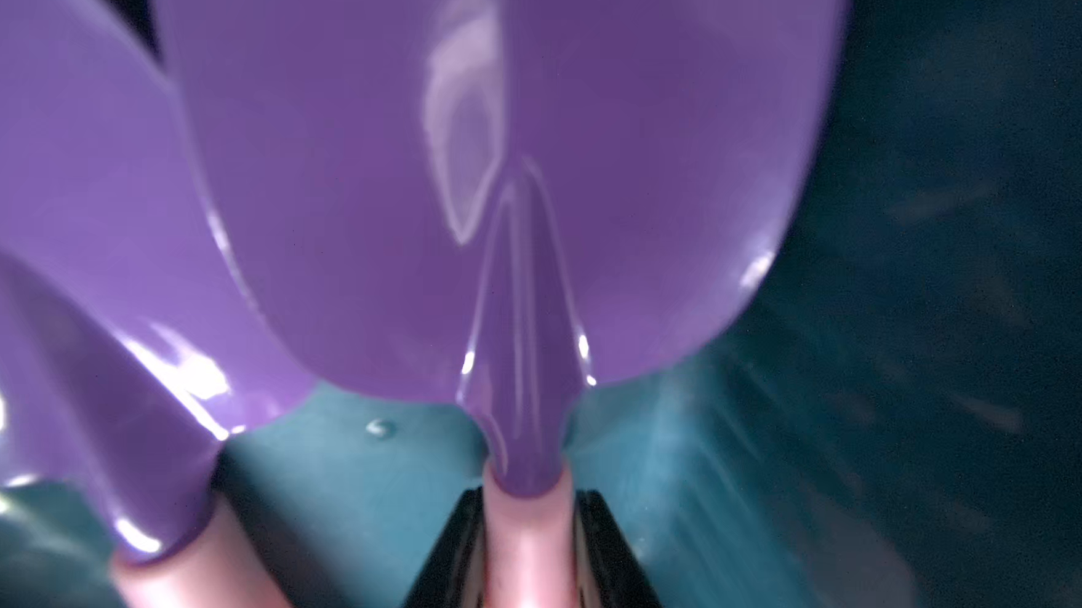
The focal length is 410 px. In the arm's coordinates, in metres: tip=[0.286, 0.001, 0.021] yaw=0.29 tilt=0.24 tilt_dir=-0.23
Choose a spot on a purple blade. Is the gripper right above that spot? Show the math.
Purple blade: pixel (127, 361)
Where the gripper would land: (541, 510)
Error right in the image ~ -0.067 m
Error up in the image ~ 0.046 m
Image right, in the arm's axes = (cos(yaw), sin(yaw)) = (cos(0.29), sin(0.29)) = (0.958, 0.286)
Image up, in the arm's axes = (-sin(yaw), cos(yaw)) = (-0.286, 0.958)
Move = error right * image right + error up * image up = -0.067 * (0.958, 0.286) + 0.046 * (-0.286, 0.958) = (-0.077, 0.025) m
Goal = tip + move = (0.286, 0.001) + (-0.077, 0.025) = (0.209, 0.026) m
Distance to move = sqrt((-0.077)**2 + 0.025**2) = 0.081 m
Lined up (within 0.02 m)? 0.081 >= 0.02, so no
